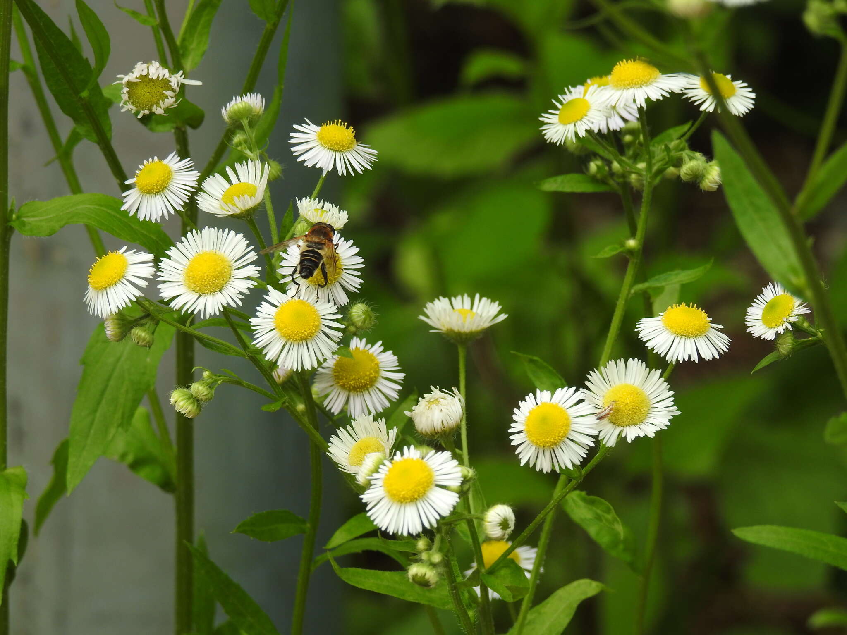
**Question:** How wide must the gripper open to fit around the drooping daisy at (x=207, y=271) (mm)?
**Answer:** Something like 17 millimeters.

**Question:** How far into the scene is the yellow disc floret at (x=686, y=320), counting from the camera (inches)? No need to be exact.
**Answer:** Close to 9 inches.

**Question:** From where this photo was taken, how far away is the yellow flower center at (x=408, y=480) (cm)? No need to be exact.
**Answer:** It's about 20 centimeters away.

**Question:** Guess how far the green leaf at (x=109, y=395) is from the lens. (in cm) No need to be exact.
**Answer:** Around 24 centimeters.

